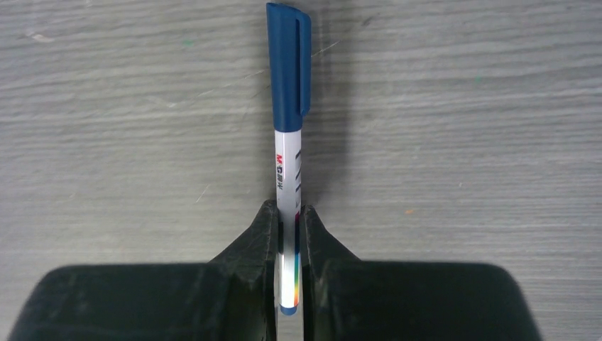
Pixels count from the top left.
What's the camera's distance to the spot at column 130, row 21?
10.8 cm
Given 20 cm, is the spot at column 249, row 52 nearer the camera than that? Answer yes or no.
yes
From where this photo was taken, how far away is the spot at column 364, row 47?
10.8 cm
Compute the depth of the spot at column 164, row 250 in camera coordinates.
17.8 cm
Taking depth into account, what's the distance between the spot at column 467, row 237 and the spot at column 363, row 123?
8.6 cm
In terms of distance from the camera, does the spot at column 467, row 237 exceed the spot at column 363, row 123? Answer yes or no.
yes
The spot at column 497, row 33 is less than 6.5 cm from camera, true? Answer yes or no.
no
Tell me the distance between the spot at column 364, row 47 and the spot at column 249, row 52.
4.1 cm
